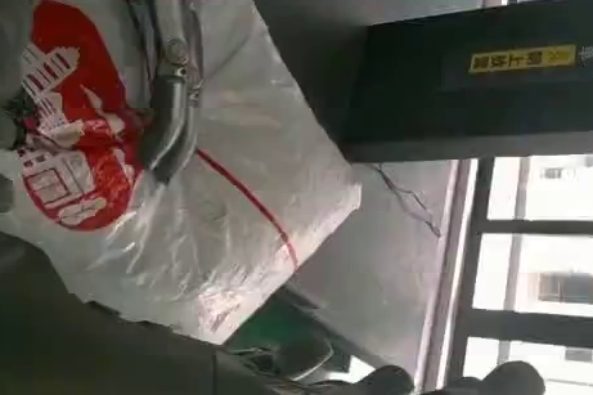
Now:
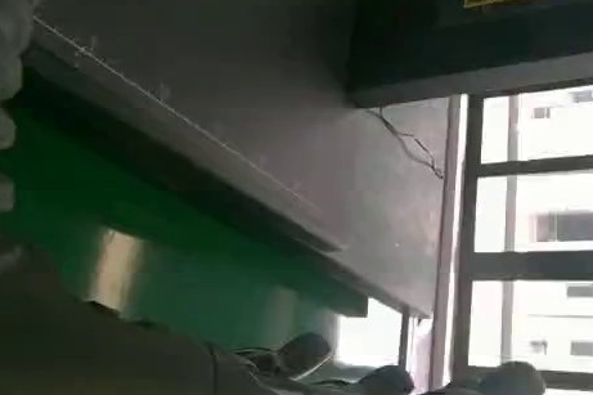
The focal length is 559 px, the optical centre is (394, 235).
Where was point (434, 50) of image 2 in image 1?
[436, 113]
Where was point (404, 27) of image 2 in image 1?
[408, 87]
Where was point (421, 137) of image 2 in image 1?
[420, 194]
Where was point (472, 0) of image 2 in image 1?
[478, 66]
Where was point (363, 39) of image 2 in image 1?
[366, 94]
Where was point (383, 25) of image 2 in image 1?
[388, 82]
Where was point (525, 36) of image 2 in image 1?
[529, 108]
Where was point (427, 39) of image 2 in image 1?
[430, 101]
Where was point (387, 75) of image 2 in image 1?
[387, 133]
